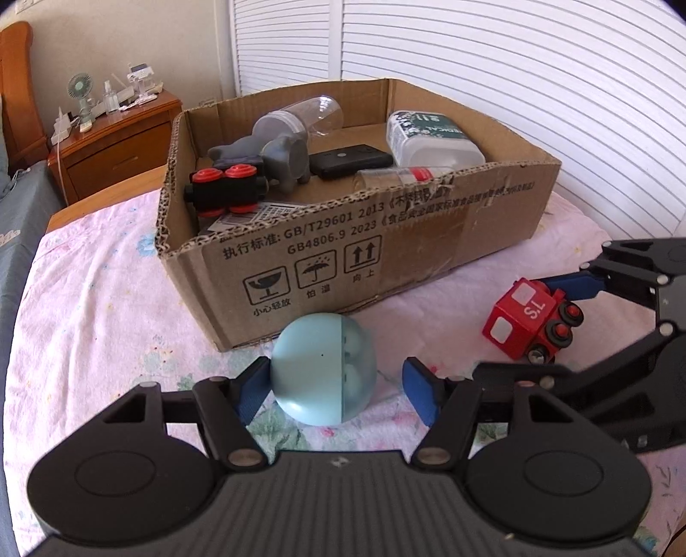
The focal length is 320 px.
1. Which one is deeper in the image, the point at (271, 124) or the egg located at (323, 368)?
the point at (271, 124)
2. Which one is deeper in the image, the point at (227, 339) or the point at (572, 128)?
the point at (572, 128)
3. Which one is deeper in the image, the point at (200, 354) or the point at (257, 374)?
the point at (200, 354)
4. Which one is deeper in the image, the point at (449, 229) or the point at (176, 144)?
the point at (176, 144)
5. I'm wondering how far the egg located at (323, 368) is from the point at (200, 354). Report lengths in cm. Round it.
8 cm
